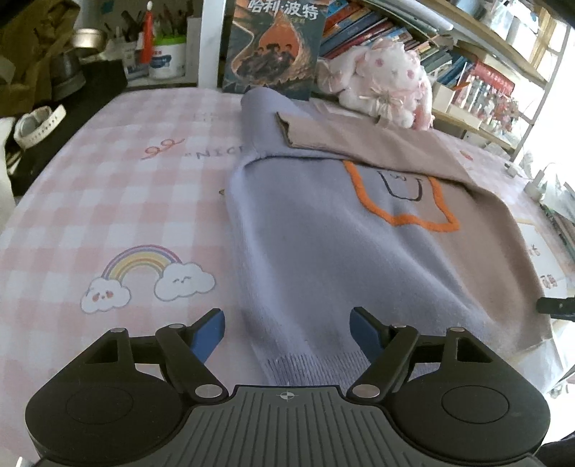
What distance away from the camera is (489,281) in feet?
0.73

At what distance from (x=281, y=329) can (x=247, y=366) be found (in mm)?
31

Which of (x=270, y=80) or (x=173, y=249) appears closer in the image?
(x=173, y=249)

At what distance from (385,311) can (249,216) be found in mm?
129

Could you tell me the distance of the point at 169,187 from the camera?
0.24 metres

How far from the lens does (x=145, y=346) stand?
8.1 centimetres

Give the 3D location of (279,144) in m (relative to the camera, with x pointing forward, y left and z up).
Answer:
(0.286, 0.010, 0.116)

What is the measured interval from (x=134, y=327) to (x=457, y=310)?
0.771 ft

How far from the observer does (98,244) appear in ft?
0.59

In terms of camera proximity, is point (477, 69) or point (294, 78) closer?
point (294, 78)

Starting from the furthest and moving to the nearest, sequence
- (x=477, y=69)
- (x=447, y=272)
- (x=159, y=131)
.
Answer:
(x=477, y=69)
(x=159, y=131)
(x=447, y=272)

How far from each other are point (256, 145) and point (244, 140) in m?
0.04

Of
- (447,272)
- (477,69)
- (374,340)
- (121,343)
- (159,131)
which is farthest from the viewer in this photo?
(477,69)

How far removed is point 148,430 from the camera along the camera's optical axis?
0.04 m

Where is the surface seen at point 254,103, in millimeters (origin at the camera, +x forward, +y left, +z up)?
(322, 45, 194)

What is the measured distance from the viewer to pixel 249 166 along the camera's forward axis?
0.26 meters

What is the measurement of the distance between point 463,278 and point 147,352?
0.26 m

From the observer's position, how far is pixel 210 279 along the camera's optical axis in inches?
7.22

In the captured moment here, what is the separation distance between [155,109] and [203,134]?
0.14 metres

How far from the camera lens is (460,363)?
63 mm

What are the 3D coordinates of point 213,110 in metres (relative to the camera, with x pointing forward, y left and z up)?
(0.367, 0.116, 0.213)

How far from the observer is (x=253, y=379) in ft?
0.47

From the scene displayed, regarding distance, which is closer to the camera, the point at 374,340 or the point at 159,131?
the point at 374,340
